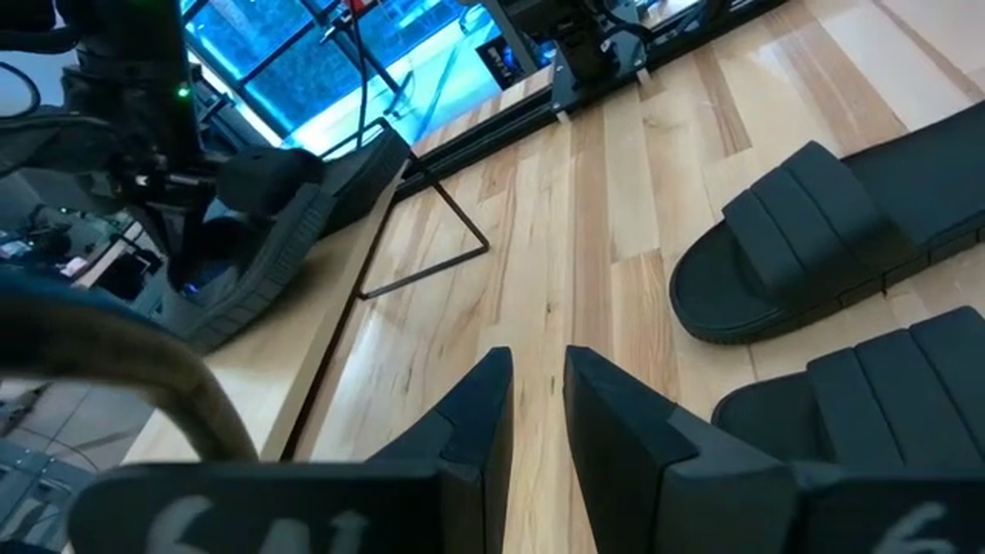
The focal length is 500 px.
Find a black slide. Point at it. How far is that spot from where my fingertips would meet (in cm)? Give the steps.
Where the fingertips would meet: pixel (542, 369), depth ~ 11.0 cm
Black slide: pixel (839, 225), depth ~ 25.9 cm
Ahead = object depth - fingertip depth = 25.9 - 11.0 = 14.9 cm
Right of the fingertips ~ 17.0 cm
Down from the fingertips ~ -4.9 cm
Total distance = sqrt(ahead**2 + right**2 + down**2) = sqrt(14.9**2 + 17.0**2 + (-4.9)**2) = 23.1 cm
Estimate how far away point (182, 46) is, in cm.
30.1
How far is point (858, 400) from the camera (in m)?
0.207
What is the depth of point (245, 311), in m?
0.367
